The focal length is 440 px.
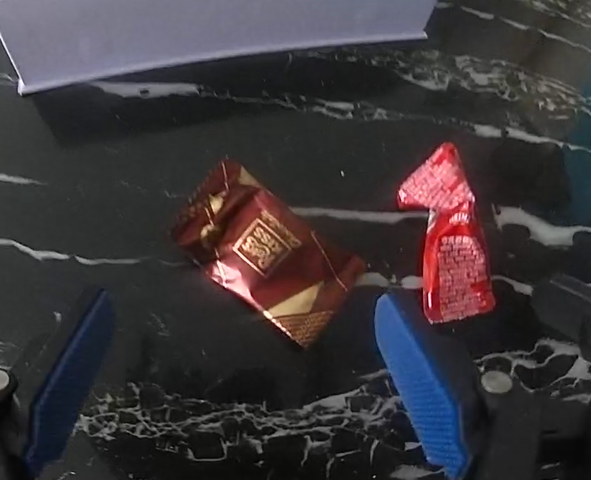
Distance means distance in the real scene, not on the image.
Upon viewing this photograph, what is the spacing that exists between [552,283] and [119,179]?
0.166 meters

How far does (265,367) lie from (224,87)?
0.415ft

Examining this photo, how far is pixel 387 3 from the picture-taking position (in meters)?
0.197

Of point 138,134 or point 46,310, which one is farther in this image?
point 138,134

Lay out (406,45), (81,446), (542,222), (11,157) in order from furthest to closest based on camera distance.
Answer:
(406,45)
(542,222)
(11,157)
(81,446)

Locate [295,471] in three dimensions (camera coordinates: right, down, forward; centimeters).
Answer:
(0.2, 8.4, 14.4)

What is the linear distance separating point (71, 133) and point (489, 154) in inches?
7.99

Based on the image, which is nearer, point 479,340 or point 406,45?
point 479,340

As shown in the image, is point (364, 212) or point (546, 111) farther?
point (546, 111)

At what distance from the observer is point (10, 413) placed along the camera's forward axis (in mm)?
67

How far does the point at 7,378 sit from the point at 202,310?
9.1 cm

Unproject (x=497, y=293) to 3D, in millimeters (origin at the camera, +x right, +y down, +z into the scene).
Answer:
(89, 26, 180)

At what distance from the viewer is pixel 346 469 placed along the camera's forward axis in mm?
147

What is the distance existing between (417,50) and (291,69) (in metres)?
0.077

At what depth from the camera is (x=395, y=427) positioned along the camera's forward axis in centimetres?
15.5

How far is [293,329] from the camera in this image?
152mm

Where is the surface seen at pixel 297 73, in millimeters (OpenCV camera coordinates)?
(2, -81, 205)

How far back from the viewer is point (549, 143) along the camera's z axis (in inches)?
8.53

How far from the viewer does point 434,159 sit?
0.586 ft

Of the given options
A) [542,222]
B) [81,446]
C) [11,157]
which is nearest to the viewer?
[81,446]

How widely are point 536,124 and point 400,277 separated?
5.18 inches

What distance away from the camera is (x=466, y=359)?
0.294 feet

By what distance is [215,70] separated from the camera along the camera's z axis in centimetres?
19.9
